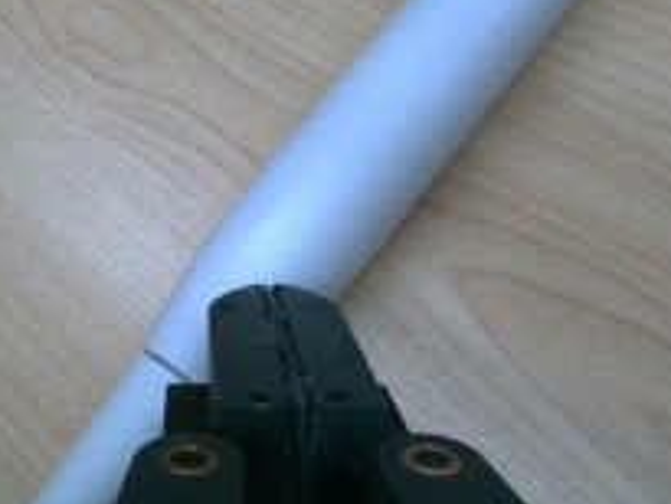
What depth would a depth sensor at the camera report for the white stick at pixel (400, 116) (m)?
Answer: I'd estimate 0.132 meters.
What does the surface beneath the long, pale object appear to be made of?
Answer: It appears to be made of wood or a wood-effect laminate.
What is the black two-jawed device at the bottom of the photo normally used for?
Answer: Gripping and holding objects
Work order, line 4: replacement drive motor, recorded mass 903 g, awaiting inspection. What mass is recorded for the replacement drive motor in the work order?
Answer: 903 g
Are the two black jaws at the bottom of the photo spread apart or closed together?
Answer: Closed together
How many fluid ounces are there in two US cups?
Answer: 16 US fluid ounces
